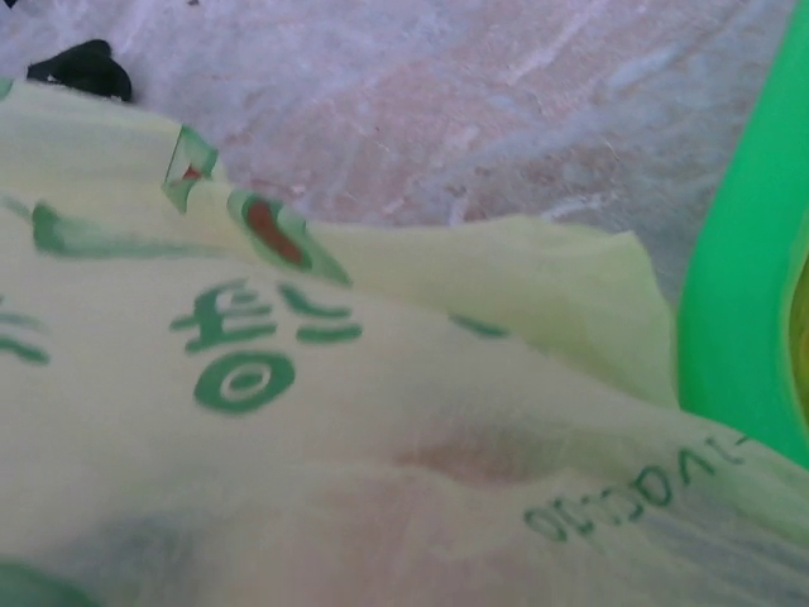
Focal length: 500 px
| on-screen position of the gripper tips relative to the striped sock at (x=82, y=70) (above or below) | Below |
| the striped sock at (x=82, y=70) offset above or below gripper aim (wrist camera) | Up by 0.07 m |
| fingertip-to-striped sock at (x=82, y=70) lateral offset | Left by 0.22 m |
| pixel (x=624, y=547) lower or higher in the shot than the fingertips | Lower |
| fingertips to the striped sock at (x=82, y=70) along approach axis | 0.28 m |
